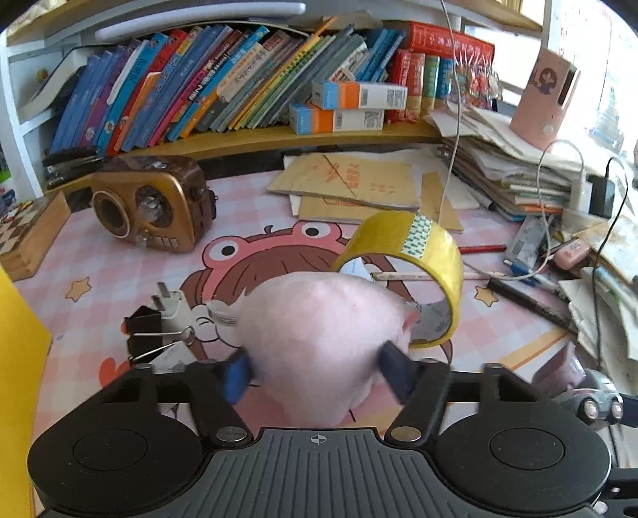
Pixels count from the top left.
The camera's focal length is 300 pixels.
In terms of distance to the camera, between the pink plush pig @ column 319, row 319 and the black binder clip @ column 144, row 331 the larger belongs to the black binder clip.
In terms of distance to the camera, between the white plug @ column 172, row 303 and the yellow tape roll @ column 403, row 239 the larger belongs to the white plug.
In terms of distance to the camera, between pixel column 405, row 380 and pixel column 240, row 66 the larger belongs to pixel column 240, row 66.
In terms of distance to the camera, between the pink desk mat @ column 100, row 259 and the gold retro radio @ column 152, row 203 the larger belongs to the pink desk mat.
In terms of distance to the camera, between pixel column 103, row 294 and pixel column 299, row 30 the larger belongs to pixel column 299, row 30.
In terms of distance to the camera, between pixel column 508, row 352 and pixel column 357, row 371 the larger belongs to pixel column 508, row 352.
